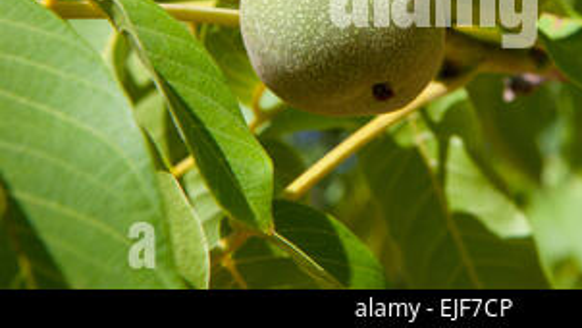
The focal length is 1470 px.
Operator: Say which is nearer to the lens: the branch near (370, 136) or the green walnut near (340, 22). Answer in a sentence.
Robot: Checking the branch near (370, 136) against the green walnut near (340, 22), the one with less depth is the green walnut.
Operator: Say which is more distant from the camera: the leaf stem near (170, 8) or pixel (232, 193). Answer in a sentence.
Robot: Looking at the leaf stem near (170, 8) and pixel (232, 193), the one further back is the leaf stem near (170, 8).
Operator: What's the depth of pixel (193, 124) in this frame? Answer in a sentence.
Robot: The camera sees pixel (193, 124) at a depth of 29 cm.
